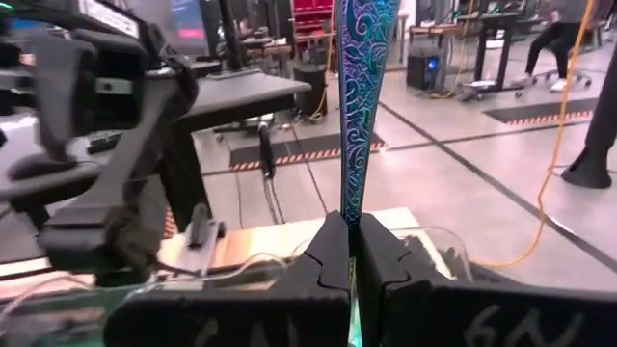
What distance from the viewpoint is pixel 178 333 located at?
3.5 centimetres

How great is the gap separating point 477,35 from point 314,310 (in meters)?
4.68

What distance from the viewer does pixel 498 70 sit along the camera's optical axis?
377.4cm

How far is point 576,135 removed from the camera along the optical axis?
272.8cm

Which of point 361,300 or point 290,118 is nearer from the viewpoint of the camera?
point 361,300

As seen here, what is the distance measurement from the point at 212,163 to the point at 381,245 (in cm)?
289.8

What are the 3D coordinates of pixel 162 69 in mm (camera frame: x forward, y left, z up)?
(423, 205, 145)

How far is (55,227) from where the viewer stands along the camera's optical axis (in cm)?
31.0

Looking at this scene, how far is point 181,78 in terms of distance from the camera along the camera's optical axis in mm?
445

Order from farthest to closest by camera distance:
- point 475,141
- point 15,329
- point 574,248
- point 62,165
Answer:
point 475,141 > point 574,248 > point 62,165 > point 15,329

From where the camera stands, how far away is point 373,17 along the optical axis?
0.264ft

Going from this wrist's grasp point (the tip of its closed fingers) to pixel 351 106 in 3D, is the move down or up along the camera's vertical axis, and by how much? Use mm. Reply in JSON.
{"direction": "up", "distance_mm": 38}

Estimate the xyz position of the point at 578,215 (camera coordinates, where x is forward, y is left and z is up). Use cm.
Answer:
(184.1, -160.0, -24.0)

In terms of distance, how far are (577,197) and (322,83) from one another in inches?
97.86

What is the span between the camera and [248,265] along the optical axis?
433mm

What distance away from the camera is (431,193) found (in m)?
2.16

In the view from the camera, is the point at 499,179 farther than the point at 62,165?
Yes

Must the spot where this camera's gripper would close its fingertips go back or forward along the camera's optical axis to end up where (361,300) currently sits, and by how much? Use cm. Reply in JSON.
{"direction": "back", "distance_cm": 2.5}

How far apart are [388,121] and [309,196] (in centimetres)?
173.2

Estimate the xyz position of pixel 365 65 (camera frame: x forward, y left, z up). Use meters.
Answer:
(0.084, -0.015, 0.030)

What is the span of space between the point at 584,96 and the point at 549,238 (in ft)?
9.28

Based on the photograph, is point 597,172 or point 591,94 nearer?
point 597,172

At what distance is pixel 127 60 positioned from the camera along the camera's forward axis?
0.21 m

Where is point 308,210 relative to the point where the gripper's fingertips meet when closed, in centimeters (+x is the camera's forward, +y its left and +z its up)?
(194.4, 2.8, -21.4)

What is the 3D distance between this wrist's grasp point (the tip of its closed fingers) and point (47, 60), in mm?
199

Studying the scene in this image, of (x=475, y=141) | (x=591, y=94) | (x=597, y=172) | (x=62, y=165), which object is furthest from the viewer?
(x=591, y=94)

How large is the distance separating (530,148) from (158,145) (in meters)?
3.03
